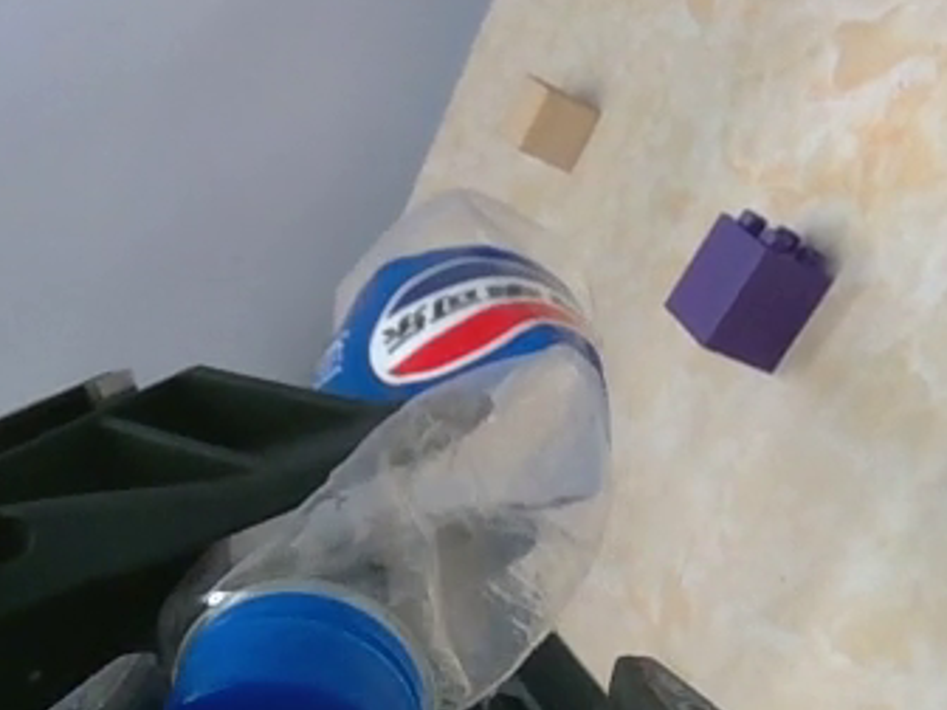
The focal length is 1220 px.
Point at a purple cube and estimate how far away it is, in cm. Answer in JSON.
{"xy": [759, 277], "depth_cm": 39.6}
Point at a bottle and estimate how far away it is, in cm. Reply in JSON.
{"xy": [350, 621], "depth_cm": 13.9}
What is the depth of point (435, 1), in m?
0.73
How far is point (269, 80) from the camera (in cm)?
72.2
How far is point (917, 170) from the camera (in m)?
0.38
